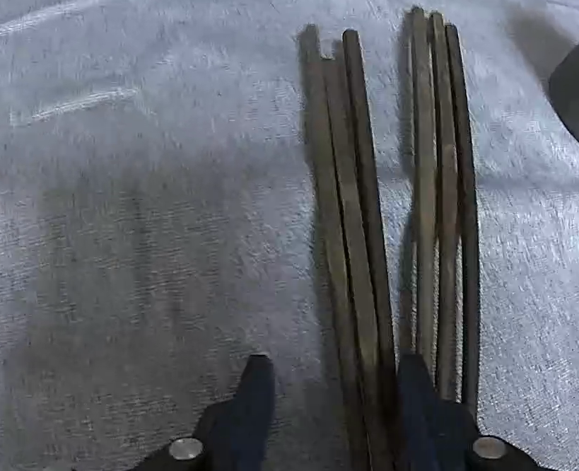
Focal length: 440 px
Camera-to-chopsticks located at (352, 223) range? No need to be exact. 0.15 m.
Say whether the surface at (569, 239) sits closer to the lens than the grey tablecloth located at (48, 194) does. No.
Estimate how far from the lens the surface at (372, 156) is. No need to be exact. 0.16 m.
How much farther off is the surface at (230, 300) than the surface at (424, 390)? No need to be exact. 0.04 m.
